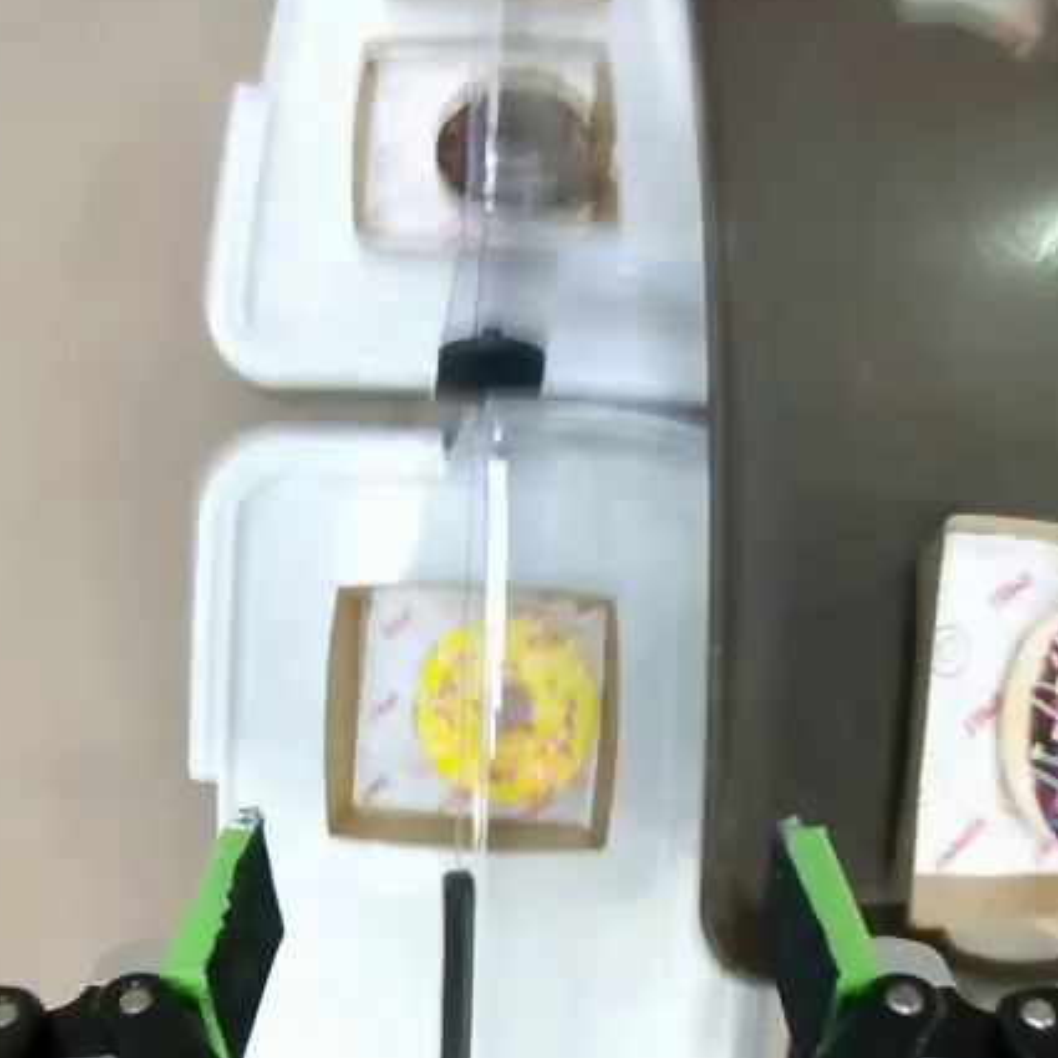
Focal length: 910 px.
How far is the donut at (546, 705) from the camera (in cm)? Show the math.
Real size ≈ 9.2 cm
Edges: (414, 710), (596, 710)
Size in pixels = 596 − 414 = 182 px
Distance from the camera = focal length × real size ÷ size in pixels = 910 × 9.2 ÷ 182 = 46.0 cm
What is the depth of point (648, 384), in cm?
48.0
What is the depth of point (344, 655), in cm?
47.2
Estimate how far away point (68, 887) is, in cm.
47.4
